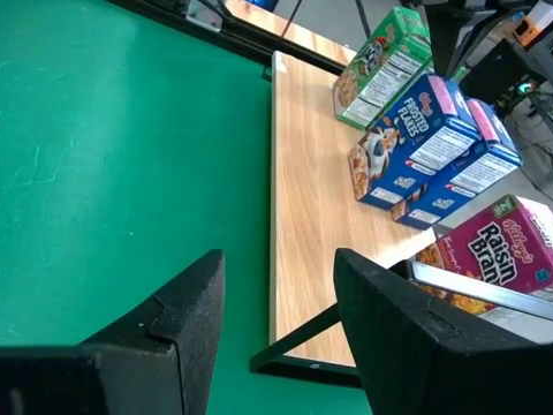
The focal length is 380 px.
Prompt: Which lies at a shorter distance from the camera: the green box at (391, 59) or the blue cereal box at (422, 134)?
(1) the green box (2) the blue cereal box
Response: (2) the blue cereal box

